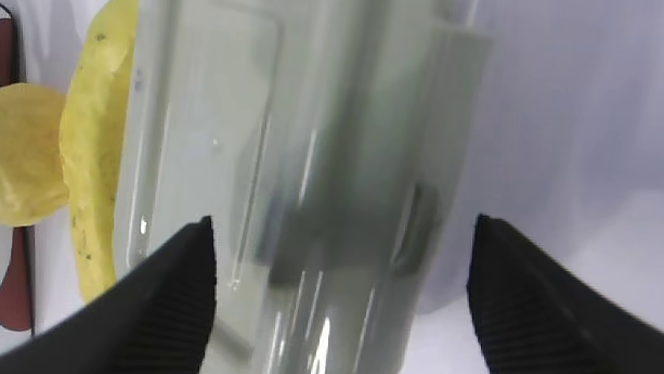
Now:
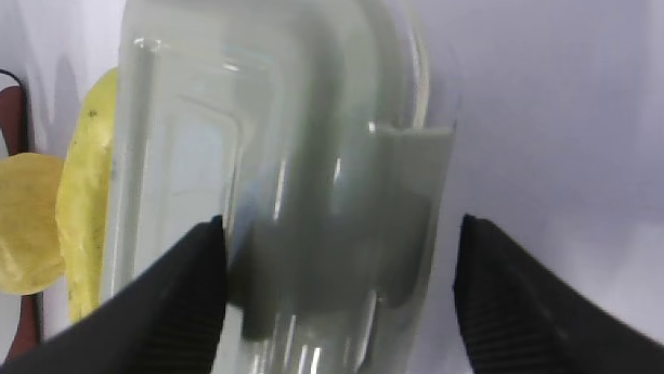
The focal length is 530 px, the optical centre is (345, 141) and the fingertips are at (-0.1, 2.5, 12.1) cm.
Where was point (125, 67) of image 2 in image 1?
out of view
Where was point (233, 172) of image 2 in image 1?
[271, 81]
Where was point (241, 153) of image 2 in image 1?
[280, 59]
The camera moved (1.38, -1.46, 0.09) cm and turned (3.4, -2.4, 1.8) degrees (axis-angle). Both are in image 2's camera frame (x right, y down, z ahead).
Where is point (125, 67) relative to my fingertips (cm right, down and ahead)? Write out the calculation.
Same point in image 1: out of view, so can't triangulate
Depth ≈ 14.4 cm
Right of the camera = (x − centre x) × depth ÷ focal length = (125 − 345) × 14.4 ÷ 530 = -6.0 cm
Down from the camera = (y − centre y) × depth ÷ focal length = (67 − 141) × 14.4 ÷ 530 = -2.0 cm
From the fingertips = (right, down, depth) − fingertips = (-6.0, -2.0, 14.4) − (-0.1, 2.5, 12.1) = (-5.9, -4.5, 2.3) cm
Between the fingers? no
